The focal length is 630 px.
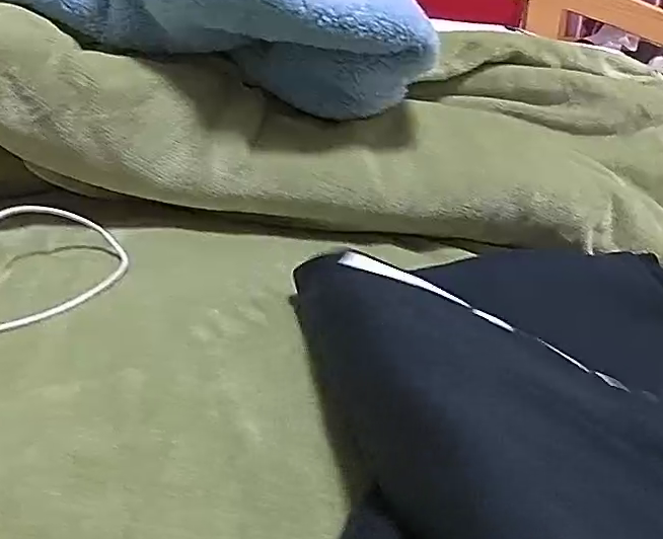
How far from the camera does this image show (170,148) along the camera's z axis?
396mm

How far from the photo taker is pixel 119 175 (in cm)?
39.5

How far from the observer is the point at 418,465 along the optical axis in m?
0.202

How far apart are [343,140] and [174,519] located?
1.010 feet

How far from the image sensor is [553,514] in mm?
177

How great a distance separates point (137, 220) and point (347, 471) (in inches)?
10.20

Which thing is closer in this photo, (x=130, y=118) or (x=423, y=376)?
(x=423, y=376)

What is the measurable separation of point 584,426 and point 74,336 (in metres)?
0.240

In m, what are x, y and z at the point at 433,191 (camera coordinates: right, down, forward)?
(0.070, -0.055, 0.426)

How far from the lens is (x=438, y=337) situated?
0.833ft

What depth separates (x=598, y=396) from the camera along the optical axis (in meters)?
0.265

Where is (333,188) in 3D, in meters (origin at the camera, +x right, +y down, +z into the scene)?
(0.002, -0.054, 0.413)

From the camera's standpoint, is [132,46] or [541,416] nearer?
[541,416]

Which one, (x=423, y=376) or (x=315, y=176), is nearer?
(x=423, y=376)

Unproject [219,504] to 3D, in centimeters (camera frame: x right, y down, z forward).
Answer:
(-4.0, 8.3, 20.8)

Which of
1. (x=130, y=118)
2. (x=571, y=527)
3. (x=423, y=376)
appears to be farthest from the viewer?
(x=130, y=118)

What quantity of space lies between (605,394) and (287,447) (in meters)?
0.151

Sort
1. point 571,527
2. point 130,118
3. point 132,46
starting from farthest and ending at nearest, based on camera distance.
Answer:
point 132,46, point 130,118, point 571,527

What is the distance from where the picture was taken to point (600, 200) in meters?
0.453

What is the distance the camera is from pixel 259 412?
10.13 inches

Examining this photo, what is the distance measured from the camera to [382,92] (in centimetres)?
44.2

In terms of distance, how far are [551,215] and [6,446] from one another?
38.0 centimetres

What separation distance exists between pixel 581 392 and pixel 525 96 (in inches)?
14.13
